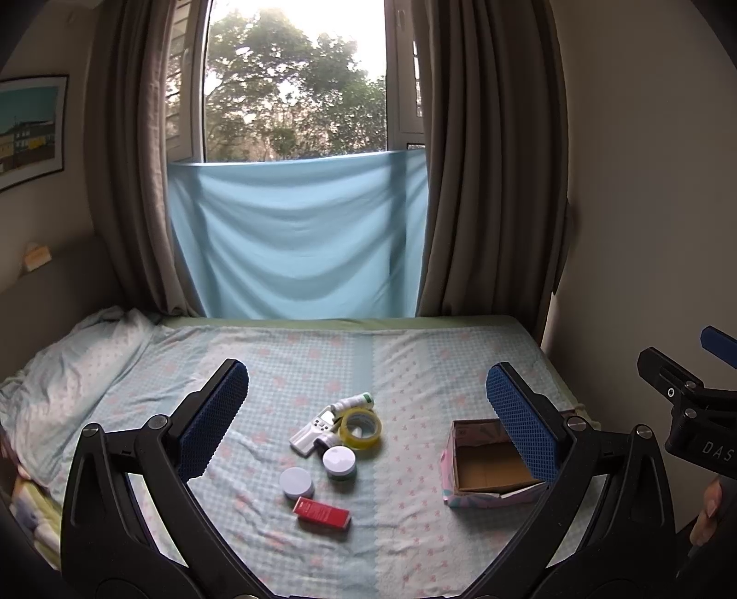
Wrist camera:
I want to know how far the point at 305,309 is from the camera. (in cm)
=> 133.6 centimetres
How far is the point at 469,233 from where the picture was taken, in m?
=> 0.973 metres
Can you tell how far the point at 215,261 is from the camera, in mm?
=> 1242 millimetres
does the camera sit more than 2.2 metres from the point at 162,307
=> no
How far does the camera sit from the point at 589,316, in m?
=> 0.779 metres
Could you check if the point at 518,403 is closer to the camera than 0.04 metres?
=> no
